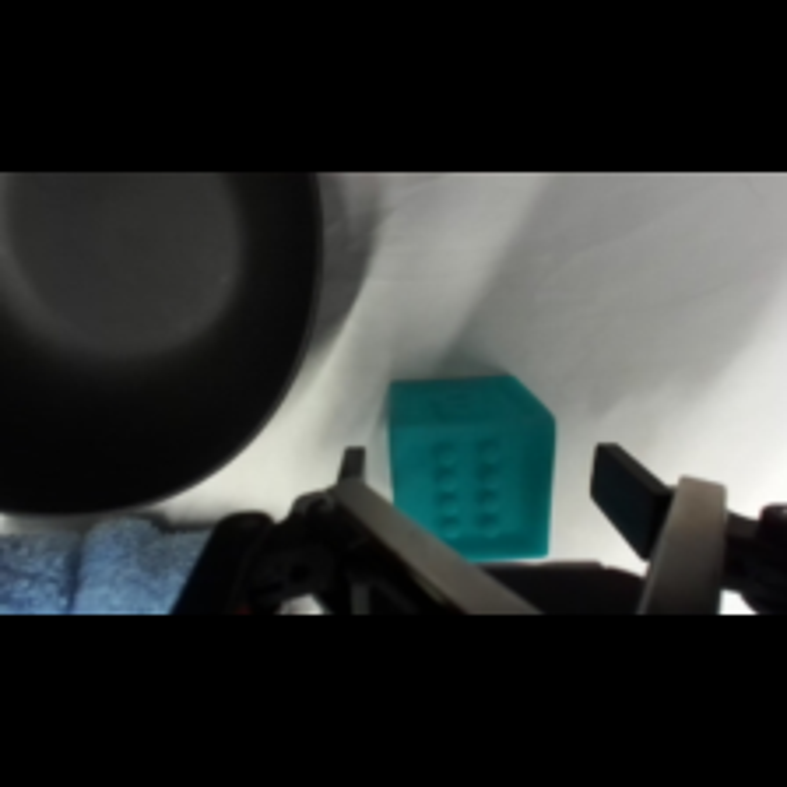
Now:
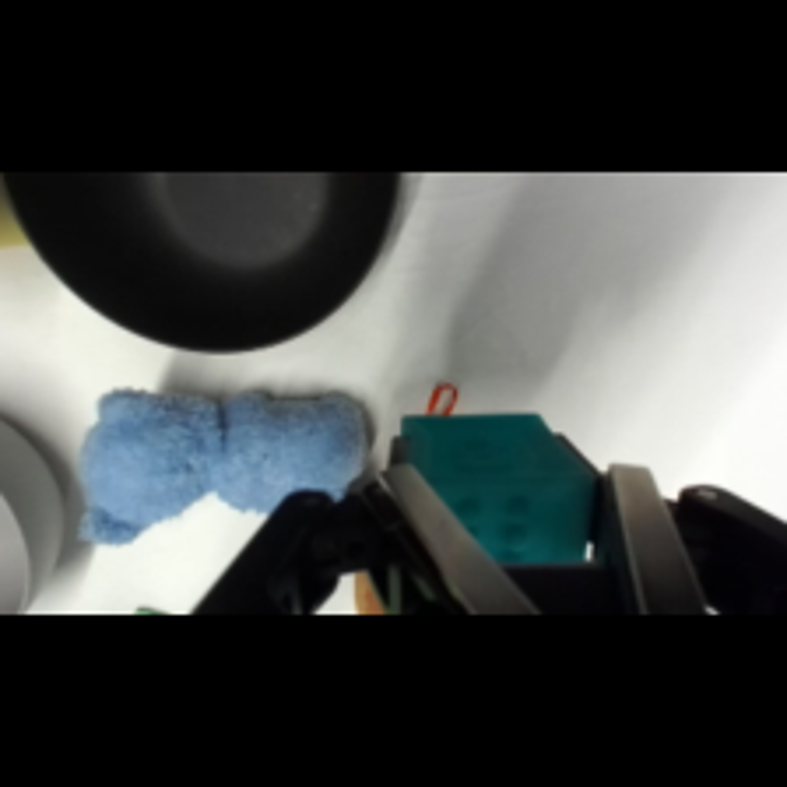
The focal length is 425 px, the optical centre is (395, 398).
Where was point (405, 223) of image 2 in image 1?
[352, 310]
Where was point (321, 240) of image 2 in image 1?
[230, 328]
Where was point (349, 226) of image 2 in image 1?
[264, 319]
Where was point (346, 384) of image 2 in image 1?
[264, 512]
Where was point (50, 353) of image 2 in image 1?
out of view
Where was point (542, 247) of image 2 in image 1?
[539, 354]
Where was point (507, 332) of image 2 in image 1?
hidden
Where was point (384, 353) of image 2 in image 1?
[318, 475]
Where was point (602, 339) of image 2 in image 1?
hidden
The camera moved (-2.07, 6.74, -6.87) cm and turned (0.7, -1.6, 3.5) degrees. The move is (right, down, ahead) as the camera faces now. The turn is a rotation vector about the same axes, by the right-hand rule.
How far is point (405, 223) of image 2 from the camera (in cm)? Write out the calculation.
Match in image 1: (352, 310)
Lens distortion: small
Corrected for the turn = (352, 310) rotated by (-0.7, 1.6, -3.5) degrees = (359, 318)
Disparity in y = 318 − 223 = 95 px
Pixels from centre = 318 − 398 = -80 px
Depth = (focal length × move down − pixels from centre × move ahead) / disparity = (425 × 6.74 − (-80) × (-6.87)) / 95 = (2864.5 − 549.6) / 95 = 2314.9 / 95 = 24.4 cm
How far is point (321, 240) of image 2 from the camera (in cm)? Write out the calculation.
Match in image 1: (230, 328)
Lens distortion: small
Corrected for the turn = (230, 328) rotated by (-0.7, 1.6, -3.5) degrees = (240, 344)
Disparity in y = 344 − 240 = 104 px
Pixels from centre = 344 − 398 = -54 px
Depth = (focal length × move down − pixels from centre × move ahead) / disparity = (425 × 6.74 − (-54) × (-6.87)) / 104 = (2864.5 − 370.98) / 104 = 2493.52 / 104 = 24.0 cm
